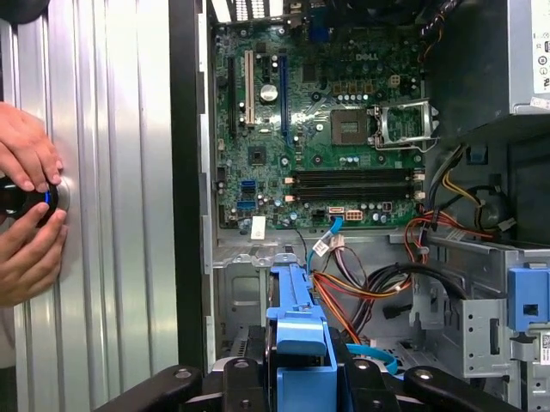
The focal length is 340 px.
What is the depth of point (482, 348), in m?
0.258
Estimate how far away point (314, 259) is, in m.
0.412
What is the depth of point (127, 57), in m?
0.421
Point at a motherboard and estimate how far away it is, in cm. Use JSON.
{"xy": [302, 93], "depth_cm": 40.2}
